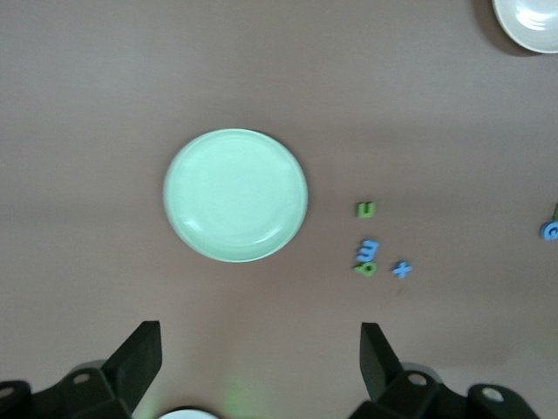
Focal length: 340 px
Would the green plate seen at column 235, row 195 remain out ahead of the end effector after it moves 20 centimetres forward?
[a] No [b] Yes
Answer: b
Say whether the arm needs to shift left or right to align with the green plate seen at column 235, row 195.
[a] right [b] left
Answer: b
